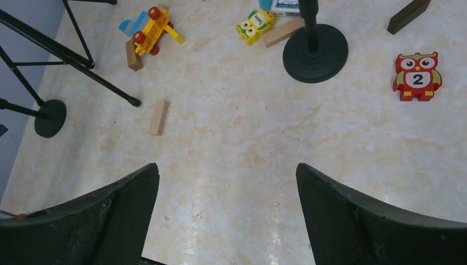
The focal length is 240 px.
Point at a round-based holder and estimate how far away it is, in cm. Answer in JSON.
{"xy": [49, 124], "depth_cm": 63.4}
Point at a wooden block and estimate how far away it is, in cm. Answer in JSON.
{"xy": [158, 121], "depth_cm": 50.3}
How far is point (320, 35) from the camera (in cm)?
41.0
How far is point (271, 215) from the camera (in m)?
0.386
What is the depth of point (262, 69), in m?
0.457
